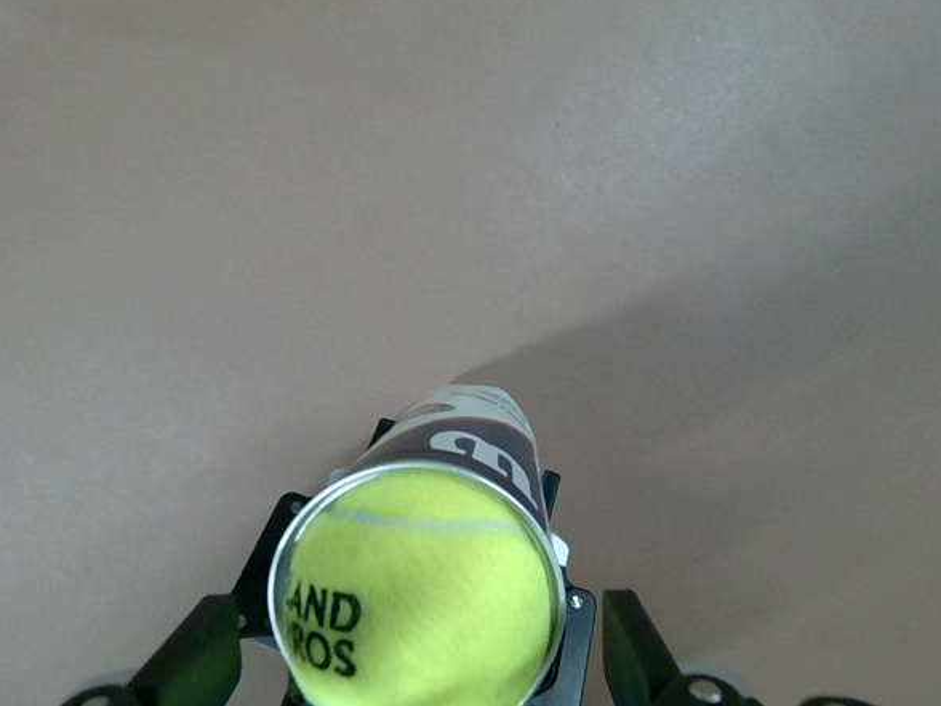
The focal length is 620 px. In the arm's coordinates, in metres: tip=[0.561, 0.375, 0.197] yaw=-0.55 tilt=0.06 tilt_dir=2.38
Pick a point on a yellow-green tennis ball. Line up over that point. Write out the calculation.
Yellow-green tennis ball: at (415, 629)
Spot straight below the gripper: (422, 602)
Gap right in the picture ≈ 0.001 m
Gap up in the picture ≈ 0.006 m (measured parallel to the ground, though from here the point appears below the landing spot)
Picture right, in the arm's axes = (cos(yaw), sin(yaw)) = (cos(-0.55), sin(-0.55)) = (0.853, -0.523)
Picture up, in the arm's axes = (-sin(yaw), cos(yaw)) = (0.523, 0.853)
Move = gap right · picture right + gap up · picture up = 0.001 · (0.853, -0.523) + 0.006 · (0.523, 0.853) = (0.004, 0.005) m
Goal = tip + move = (0.561, 0.375) + (0.004, 0.005) = (0.565, 0.380) m
Length of the move = √(0.004² + 0.005²) = 0.006 m
Lined up before moving (within 0.02 m)? 0.006 < 0.02, so yes
